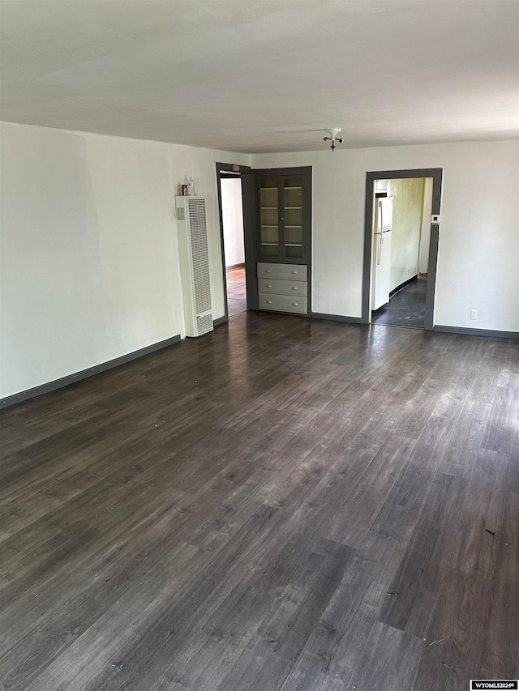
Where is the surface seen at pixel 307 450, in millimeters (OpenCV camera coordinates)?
(338, 739, 3420)

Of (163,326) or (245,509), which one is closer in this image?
(245,509)

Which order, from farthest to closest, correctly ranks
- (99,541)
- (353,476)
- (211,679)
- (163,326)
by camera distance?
(163,326) → (353,476) → (99,541) → (211,679)

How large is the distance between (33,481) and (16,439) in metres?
0.69

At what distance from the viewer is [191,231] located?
5902mm

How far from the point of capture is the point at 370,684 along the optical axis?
1.76 metres

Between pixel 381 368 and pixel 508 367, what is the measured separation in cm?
128

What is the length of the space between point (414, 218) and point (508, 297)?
402 centimetres

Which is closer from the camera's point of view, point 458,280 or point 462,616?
point 462,616

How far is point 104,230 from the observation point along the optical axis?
4.89 m

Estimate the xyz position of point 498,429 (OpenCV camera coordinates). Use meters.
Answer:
(1.78, 0.63, 3.64)

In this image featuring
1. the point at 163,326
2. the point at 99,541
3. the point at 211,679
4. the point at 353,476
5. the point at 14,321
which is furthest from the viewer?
the point at 163,326

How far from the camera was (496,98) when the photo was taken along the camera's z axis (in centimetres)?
315

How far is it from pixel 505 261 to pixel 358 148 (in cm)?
228

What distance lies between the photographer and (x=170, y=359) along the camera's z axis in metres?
5.49

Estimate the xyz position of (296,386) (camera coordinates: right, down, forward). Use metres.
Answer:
(0.35, 0.39, 4.59)

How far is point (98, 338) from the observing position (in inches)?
197

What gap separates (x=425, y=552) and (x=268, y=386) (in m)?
2.40

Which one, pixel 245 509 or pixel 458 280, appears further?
pixel 458 280

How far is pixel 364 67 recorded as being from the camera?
2.37m

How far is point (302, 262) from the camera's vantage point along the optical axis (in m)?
7.12

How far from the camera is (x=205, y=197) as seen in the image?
6305 mm

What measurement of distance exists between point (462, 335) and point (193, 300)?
11.2 feet
